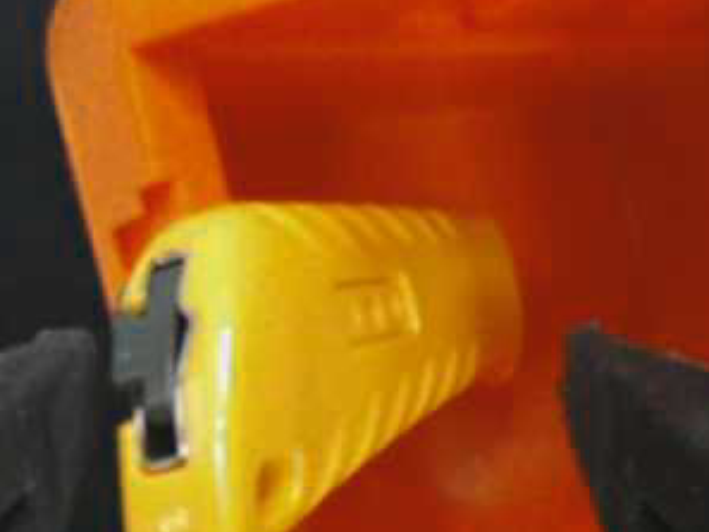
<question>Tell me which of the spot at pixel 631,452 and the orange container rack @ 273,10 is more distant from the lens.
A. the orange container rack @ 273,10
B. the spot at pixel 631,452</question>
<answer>A. the orange container rack @ 273,10</answer>
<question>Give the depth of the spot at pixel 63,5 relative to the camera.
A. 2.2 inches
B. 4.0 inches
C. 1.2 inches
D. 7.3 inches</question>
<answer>D. 7.3 inches</answer>
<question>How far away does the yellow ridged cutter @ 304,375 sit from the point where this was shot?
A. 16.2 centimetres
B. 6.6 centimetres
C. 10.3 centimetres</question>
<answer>A. 16.2 centimetres</answer>
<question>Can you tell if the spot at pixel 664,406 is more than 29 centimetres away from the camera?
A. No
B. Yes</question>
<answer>A. No</answer>
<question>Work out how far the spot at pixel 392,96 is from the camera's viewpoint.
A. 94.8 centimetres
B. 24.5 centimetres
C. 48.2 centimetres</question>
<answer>B. 24.5 centimetres</answer>
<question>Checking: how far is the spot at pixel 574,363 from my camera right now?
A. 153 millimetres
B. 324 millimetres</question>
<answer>A. 153 millimetres</answer>
